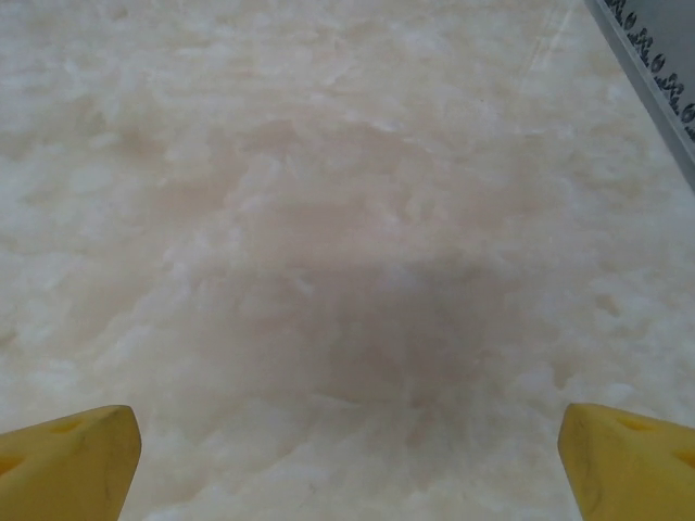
Q: Kindly provide the distance between pixel [381, 364] and pixel [143, 496]. (in centimeters) Roughly is fine.
A: Approximately 12cm
Q: distance pixel [484, 343] and pixel [274, 342]
(in centimeters) Roughly is fine.
A: Approximately 10cm
Q: Pixel [39, 135] and pixel [484, 343]: which one is nearer to the camera?
A: Pixel [484, 343]
Q: Pick the nearer of pixel [261, 153] and pixel [381, 364].
A: Pixel [381, 364]
Q: Pixel [622, 230] from pixel [261, 153], distance in centimeters? Roughly is fine.
A: Approximately 22cm
Q: Looking at this photo, what's the depth of pixel [274, 342] in centimeters? Roughly is fine.
A: Approximately 21cm
Q: camera to pixel [622, 230] distance pls
(in centimeters) Roughly is fine.
A: Approximately 24cm
Q: Work out how far pixel [143, 496] is from the camera's viewpoint. (in centimeters) Roughly is fine.
A: Approximately 17cm
